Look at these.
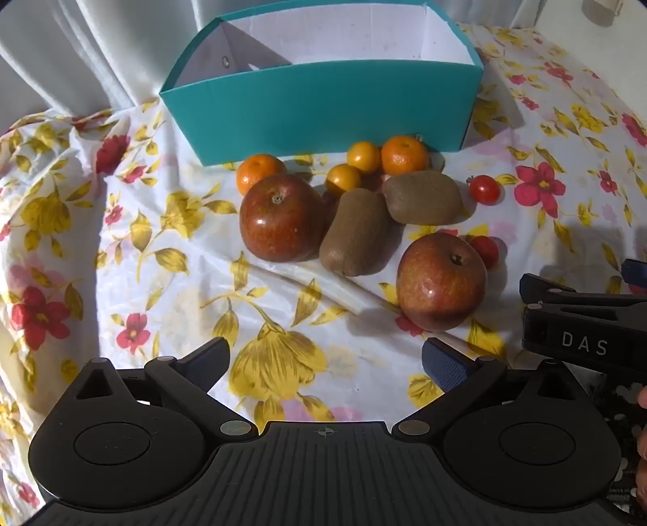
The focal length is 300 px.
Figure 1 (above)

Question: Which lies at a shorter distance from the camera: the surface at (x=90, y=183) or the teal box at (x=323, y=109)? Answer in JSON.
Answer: {"estimate": "teal box at (x=323, y=109)"}

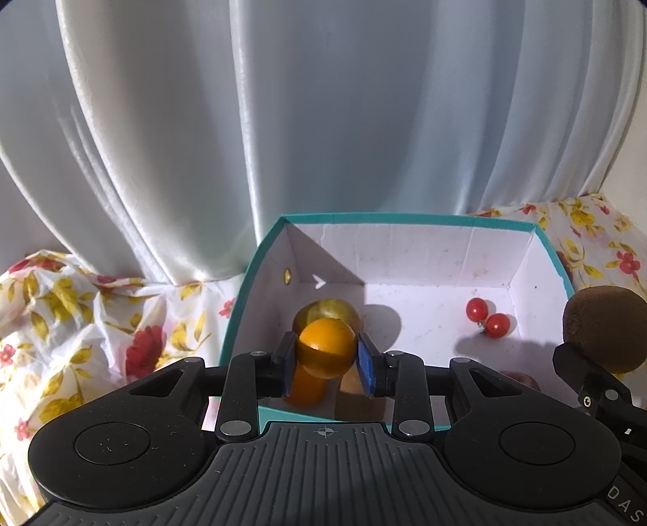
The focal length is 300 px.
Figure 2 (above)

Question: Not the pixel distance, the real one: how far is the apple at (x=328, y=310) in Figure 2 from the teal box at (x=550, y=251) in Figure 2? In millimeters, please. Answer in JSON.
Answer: {"estimate_mm": 235}

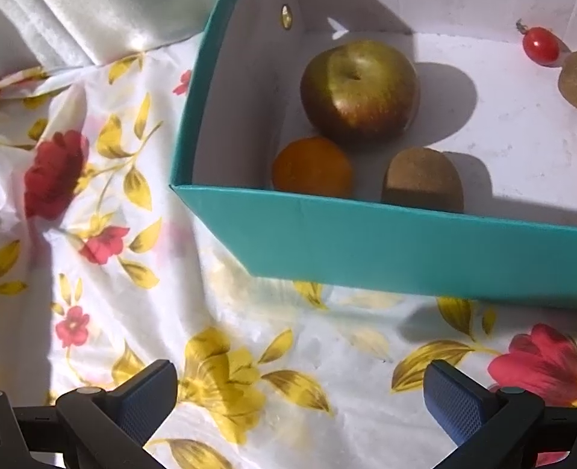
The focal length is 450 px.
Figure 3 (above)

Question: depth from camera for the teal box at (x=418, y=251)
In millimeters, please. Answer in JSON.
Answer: {"estimate_mm": 174}

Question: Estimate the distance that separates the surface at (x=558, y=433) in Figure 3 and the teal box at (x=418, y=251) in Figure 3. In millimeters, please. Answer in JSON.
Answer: {"estimate_mm": 104}

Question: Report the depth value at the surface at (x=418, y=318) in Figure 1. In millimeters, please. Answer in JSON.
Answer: {"estimate_mm": 188}

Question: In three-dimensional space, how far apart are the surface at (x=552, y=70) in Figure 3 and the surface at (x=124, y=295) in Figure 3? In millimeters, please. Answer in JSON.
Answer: {"estimate_mm": 340}

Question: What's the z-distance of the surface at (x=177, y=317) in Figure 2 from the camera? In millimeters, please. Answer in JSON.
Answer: {"estimate_mm": 373}

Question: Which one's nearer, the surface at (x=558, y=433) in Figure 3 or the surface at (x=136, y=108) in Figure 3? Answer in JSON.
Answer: {"estimate": "surface at (x=558, y=433) in Figure 3"}

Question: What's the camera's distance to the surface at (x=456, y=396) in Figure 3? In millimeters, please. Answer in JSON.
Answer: {"estimate_mm": 111}

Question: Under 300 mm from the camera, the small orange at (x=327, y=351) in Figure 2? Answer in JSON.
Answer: {"estimate": true}

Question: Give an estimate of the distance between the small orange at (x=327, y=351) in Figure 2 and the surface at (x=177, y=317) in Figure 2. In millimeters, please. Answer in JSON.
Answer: {"estimate_mm": 318}

